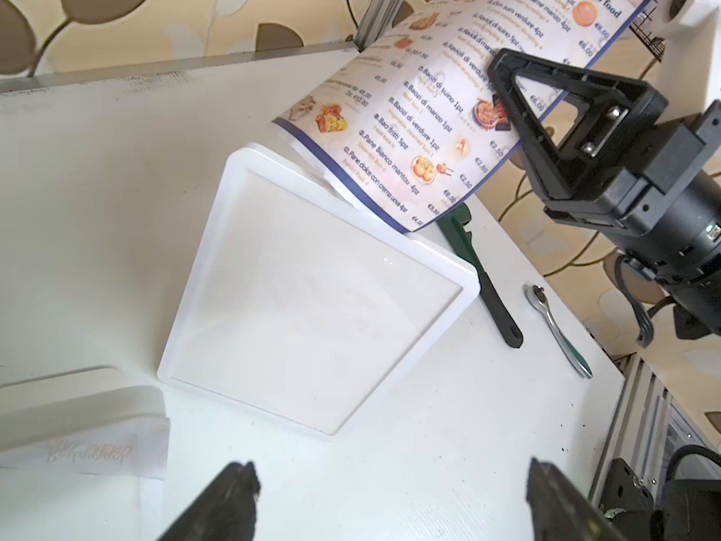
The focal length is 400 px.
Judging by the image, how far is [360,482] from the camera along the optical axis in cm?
37.2

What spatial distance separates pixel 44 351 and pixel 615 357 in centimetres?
79.9

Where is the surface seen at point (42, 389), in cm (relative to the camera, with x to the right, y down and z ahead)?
(-22.9, 8.0, 30.8)

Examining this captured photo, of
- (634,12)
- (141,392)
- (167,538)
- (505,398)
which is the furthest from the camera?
(505,398)

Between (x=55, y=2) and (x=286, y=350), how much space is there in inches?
15.41

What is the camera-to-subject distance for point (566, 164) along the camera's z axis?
0.692 ft

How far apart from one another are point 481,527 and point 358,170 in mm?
370

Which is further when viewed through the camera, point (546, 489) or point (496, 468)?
point (496, 468)

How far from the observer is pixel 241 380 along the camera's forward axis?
332 millimetres

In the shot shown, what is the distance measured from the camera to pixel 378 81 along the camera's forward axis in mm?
232

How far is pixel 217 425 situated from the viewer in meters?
0.346

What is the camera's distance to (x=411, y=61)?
0.230 meters

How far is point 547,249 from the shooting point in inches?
27.31

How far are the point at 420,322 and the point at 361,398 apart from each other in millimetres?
94

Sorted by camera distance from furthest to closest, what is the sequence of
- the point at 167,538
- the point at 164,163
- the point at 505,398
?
the point at 505,398, the point at 164,163, the point at 167,538

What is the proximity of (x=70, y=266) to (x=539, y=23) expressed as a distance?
0.398 m

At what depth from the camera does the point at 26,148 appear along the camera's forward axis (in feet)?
1.266

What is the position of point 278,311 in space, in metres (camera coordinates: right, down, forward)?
(-0.055, 0.026, 0.279)

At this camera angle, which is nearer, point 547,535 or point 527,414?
point 547,535

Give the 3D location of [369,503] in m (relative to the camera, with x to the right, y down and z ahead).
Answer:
(0.010, 0.200, 0.367)

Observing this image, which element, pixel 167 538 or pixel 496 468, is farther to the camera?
pixel 496 468

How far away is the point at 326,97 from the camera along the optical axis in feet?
0.784

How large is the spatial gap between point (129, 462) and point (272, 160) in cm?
14.3
